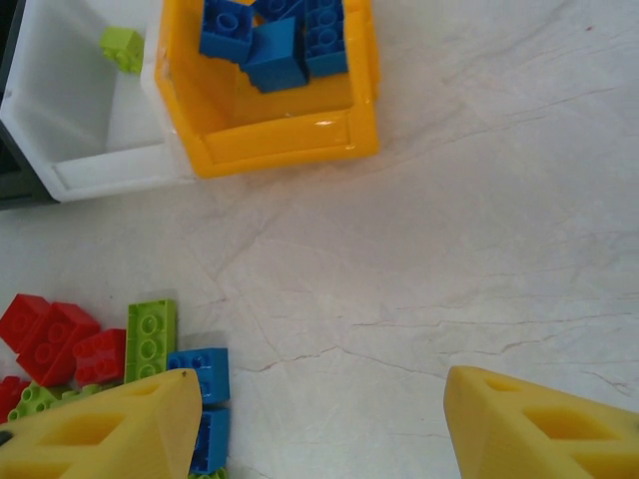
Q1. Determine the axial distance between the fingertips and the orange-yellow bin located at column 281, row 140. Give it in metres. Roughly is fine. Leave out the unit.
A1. 0.17

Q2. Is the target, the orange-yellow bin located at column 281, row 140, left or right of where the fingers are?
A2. left

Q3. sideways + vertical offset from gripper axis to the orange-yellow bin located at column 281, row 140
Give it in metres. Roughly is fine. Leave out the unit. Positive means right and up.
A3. -0.02, 0.02

